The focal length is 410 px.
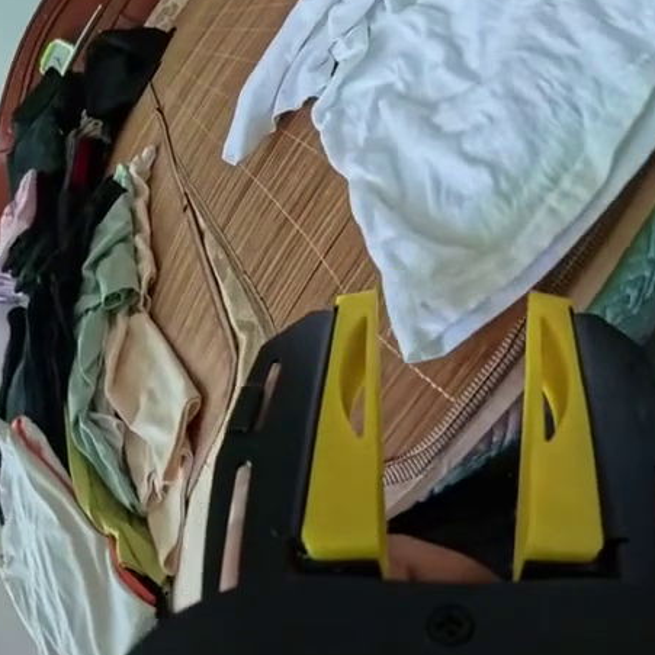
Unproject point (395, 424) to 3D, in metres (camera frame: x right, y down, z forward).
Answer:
(0.040, 0.060, 0.247)

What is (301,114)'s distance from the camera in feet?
1.534

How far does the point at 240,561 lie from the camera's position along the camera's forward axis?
2.61 inches

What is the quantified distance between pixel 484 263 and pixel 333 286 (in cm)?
14.5

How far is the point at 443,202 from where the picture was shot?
0.794 ft

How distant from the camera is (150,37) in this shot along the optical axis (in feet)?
4.953

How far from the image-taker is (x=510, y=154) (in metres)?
0.212

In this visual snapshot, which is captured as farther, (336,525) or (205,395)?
(205,395)

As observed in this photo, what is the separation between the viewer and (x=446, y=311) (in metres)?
0.223

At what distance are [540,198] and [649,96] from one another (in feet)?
0.290

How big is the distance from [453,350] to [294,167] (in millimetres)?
310

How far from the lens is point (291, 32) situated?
43.3 centimetres

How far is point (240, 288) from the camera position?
1.529 ft

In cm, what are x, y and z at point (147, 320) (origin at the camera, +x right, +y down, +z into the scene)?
(-30.2, -1.0, 67.4)

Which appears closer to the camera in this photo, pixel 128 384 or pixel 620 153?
pixel 620 153

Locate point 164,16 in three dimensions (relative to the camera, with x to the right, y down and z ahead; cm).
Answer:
(-89.5, -144.5, 163.4)

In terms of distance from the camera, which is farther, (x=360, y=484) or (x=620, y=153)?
(x=620, y=153)

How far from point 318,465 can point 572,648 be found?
0.053 m

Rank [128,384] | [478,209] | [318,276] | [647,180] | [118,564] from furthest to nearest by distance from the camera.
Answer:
[128,384]
[118,564]
[318,276]
[478,209]
[647,180]

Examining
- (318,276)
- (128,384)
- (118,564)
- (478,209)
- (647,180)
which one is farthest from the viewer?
(128,384)

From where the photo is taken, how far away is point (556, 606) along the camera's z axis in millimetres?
43

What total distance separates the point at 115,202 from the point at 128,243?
0.137 metres

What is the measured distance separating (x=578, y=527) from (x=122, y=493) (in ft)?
2.083
